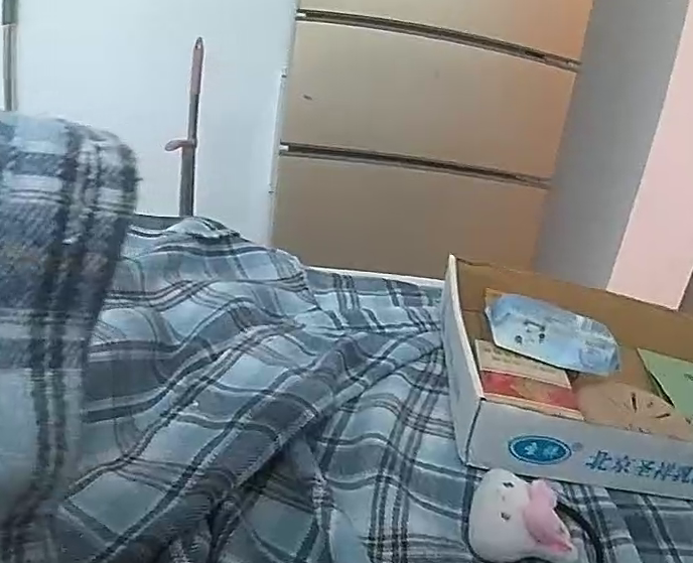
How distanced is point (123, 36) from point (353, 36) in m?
0.717

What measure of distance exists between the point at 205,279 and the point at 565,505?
25.9 centimetres

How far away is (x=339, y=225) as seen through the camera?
3.827 feet

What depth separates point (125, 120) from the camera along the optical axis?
151.2cm

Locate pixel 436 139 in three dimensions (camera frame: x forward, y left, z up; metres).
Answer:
(1.126, -0.161, 0.269)

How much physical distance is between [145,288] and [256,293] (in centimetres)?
7.7

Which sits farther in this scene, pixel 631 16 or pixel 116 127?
pixel 116 127

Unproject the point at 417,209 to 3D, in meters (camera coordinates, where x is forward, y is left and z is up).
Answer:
(1.172, -0.132, 0.138)

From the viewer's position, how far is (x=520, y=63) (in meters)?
1.080

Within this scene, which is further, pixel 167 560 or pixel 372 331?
pixel 372 331

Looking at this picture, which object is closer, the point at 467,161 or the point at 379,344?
the point at 379,344

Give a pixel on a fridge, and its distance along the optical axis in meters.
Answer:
[428, 106], 1.099 meters

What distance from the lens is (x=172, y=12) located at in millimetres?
1426

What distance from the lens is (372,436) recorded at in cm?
29.1

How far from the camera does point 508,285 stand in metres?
0.440

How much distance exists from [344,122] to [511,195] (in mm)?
347

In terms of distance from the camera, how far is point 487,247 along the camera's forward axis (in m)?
1.217

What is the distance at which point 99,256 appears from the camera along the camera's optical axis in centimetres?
9.7
